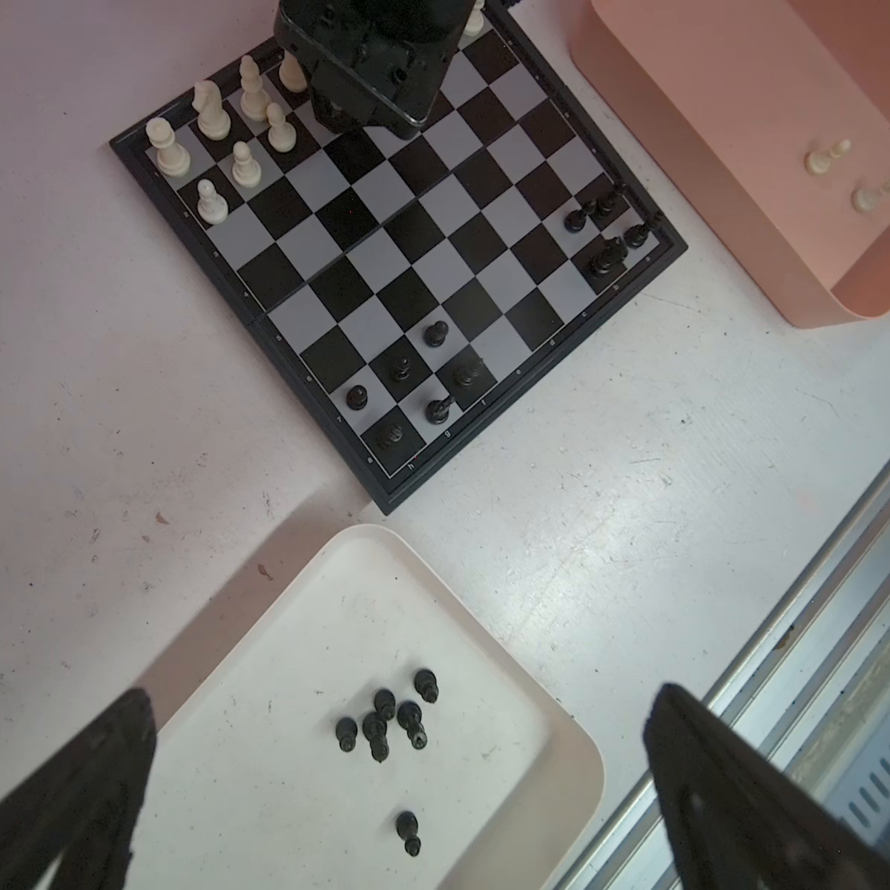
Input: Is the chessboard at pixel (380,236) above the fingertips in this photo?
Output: Yes.
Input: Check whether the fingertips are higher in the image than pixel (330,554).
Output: No.
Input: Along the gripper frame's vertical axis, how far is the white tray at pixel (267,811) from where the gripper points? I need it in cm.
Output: Down 20 cm.
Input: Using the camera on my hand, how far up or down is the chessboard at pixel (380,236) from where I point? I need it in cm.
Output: Up 6 cm.
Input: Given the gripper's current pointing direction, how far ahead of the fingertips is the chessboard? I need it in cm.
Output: 25 cm.
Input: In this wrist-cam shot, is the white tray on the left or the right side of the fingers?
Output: Left.
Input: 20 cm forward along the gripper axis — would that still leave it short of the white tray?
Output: No.
